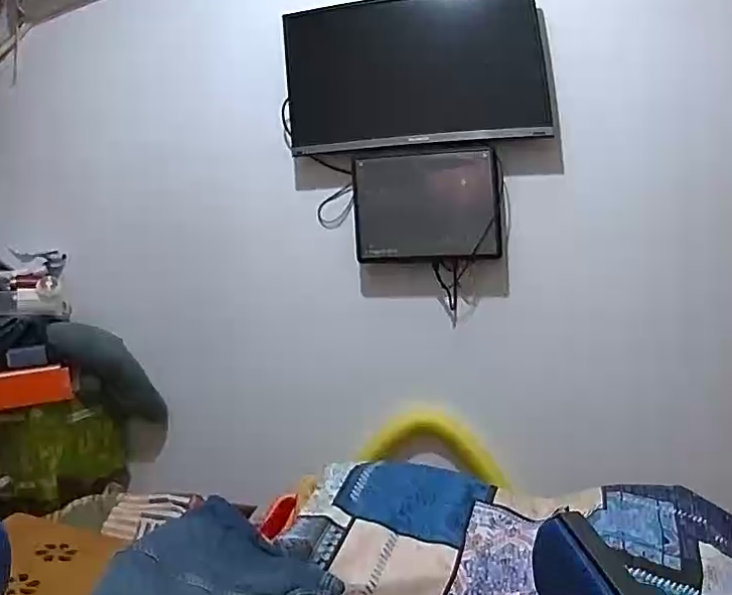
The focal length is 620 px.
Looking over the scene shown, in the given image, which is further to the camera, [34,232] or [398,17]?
[34,232]

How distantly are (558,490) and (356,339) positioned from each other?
0.729 metres

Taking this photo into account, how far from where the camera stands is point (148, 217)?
6.273 ft

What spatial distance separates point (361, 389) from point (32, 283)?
1.096 m

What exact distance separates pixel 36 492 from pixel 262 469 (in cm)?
69.8

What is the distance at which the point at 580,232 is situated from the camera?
1.607m

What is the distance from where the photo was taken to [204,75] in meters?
1.842

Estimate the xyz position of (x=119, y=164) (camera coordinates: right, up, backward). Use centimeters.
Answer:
(-81.1, 45.9, -193.3)

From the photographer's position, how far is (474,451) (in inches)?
66.60

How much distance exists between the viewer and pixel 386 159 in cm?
164.8

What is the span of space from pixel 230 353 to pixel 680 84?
155.9 cm

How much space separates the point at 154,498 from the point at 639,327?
130.9 cm

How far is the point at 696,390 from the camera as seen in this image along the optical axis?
5.073ft

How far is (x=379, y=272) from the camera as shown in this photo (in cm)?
174.8

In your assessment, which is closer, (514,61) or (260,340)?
(514,61)

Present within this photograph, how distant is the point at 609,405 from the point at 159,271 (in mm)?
1420

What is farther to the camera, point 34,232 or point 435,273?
point 34,232

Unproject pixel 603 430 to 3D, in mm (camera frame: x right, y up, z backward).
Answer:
(672, -353, -1619)

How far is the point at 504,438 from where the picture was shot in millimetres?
1686

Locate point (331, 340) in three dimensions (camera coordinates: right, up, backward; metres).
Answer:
(-0.098, -0.124, -1.790)

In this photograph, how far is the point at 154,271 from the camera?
6.280ft
